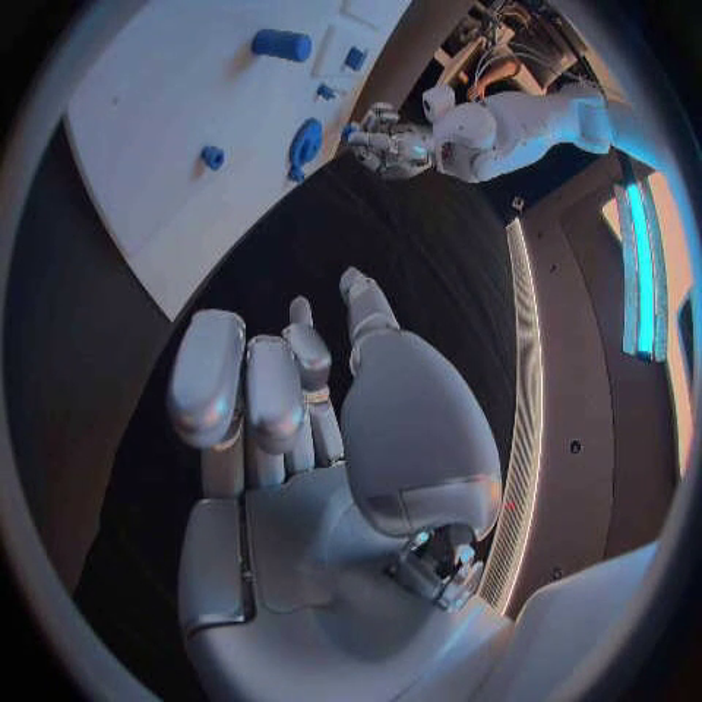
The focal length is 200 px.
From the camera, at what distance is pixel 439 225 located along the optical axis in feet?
3.571

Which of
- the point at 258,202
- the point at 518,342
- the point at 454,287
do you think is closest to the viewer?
the point at 258,202

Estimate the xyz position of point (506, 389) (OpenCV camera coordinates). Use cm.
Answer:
(107.7, 21.3, 105.7)

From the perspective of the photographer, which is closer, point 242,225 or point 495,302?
point 242,225

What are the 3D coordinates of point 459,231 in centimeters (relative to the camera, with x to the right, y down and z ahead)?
(83.2, -69.8, 121.0)

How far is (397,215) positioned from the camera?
2.991 ft

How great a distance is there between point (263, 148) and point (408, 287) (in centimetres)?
75.9

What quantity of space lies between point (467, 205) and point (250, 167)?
2008 mm

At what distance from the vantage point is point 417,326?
2.607 feet

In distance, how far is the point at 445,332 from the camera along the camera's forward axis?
872 millimetres

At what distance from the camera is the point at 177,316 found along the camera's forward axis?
188 mm

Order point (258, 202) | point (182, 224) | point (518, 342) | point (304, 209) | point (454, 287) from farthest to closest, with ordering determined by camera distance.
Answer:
point (518, 342)
point (454, 287)
point (304, 209)
point (258, 202)
point (182, 224)

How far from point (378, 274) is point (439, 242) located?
1.892ft

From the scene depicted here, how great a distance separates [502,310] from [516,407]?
1.985 ft

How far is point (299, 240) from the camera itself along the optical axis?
2.067 feet

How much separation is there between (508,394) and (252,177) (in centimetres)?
154.5

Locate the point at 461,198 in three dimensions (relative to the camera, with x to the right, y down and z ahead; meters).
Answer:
(1.058, -1.125, 1.431)

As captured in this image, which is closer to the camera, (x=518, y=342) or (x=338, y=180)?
(x=338, y=180)

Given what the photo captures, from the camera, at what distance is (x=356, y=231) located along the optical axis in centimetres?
76.0

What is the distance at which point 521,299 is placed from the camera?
1.451m

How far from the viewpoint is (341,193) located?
2.539 feet

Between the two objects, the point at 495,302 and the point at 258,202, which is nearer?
the point at 258,202

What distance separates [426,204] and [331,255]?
0.853 meters
